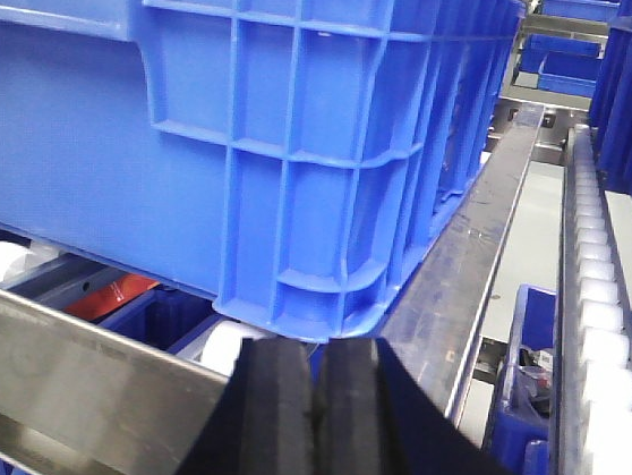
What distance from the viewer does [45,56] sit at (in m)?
0.261

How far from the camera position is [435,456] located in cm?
7.5

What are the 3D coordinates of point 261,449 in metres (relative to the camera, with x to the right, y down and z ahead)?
(-0.008, 0.030, 0.079)

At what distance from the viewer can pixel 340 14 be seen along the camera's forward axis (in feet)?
0.643

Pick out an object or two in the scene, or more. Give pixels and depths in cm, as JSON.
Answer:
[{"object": "large blue crate", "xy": [291, 120], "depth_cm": 21.3}, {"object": "steel divider", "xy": [485, 245], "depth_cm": 35.4}]

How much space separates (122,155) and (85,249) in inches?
2.60

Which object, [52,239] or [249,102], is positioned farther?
[52,239]

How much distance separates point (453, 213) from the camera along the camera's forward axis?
1.328 ft

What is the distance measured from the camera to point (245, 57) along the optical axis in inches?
8.41

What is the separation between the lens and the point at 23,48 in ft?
0.867

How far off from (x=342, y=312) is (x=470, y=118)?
247 mm

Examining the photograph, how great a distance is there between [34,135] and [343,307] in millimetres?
179

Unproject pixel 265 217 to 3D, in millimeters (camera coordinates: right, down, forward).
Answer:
(-22, -9, 245)

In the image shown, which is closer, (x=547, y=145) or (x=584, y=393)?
(x=584, y=393)

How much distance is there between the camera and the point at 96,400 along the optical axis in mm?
226

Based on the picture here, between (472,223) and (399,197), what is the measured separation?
144mm

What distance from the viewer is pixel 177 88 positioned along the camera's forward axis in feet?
0.772
